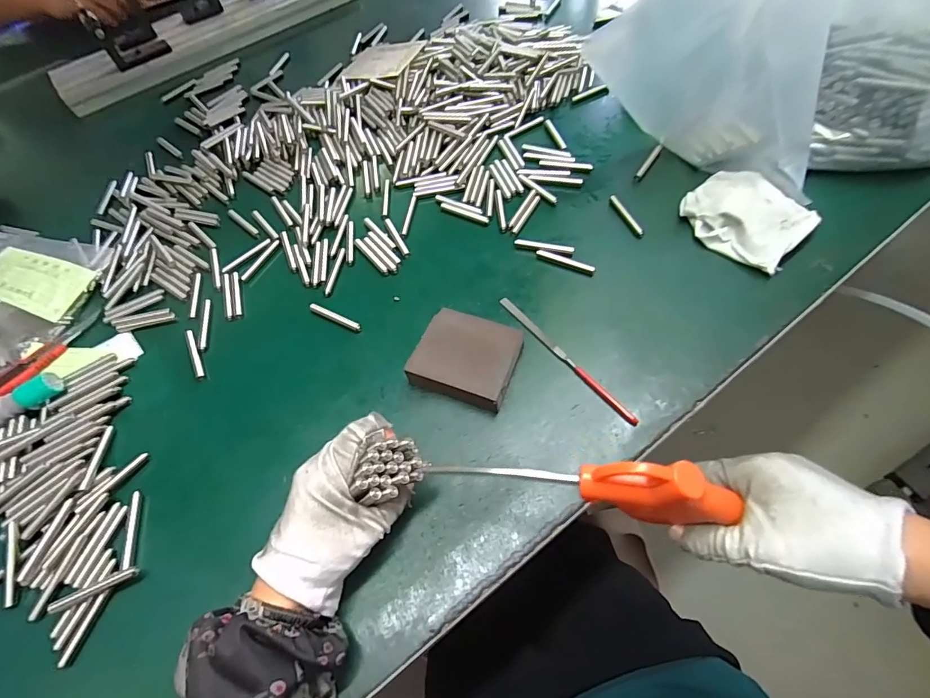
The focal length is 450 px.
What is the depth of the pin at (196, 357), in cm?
42.1
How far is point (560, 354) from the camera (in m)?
0.38
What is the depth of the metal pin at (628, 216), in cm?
45.6
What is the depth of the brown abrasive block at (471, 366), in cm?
37.9
